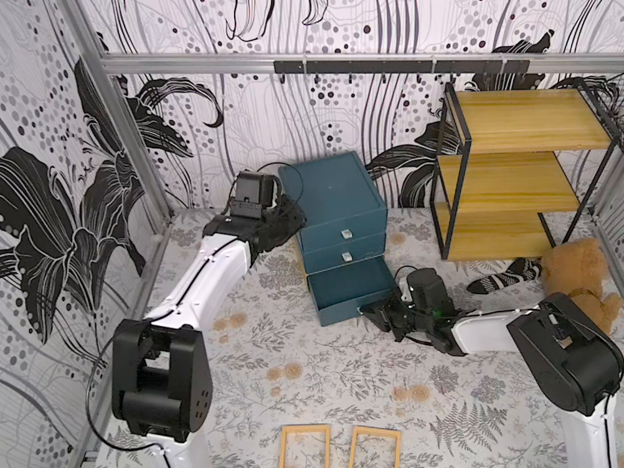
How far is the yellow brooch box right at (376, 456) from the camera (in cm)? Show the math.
Endpoints: (350, 456), (401, 456)
True span ≈ 9.3 cm
Span in pixels = 401 − 350 = 51 px
Focal length ≈ 460 px
Depth = focal length × true span / span in pixels = 460 × 9.3 / 51 = 83.9 cm
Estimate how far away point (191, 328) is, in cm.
50.6
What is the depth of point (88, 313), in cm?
93.7
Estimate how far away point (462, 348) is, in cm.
75.6
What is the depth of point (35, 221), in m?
0.781
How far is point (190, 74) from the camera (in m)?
0.972
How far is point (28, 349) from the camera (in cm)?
77.3
